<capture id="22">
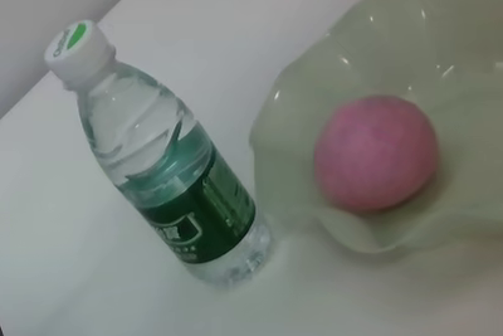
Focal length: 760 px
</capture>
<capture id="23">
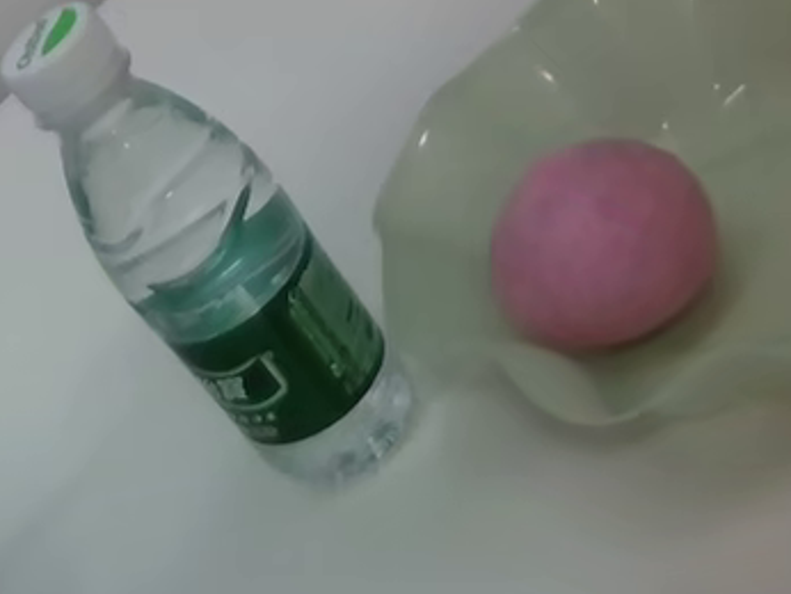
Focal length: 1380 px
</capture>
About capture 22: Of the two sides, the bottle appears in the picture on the left.
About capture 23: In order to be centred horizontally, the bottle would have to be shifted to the right.
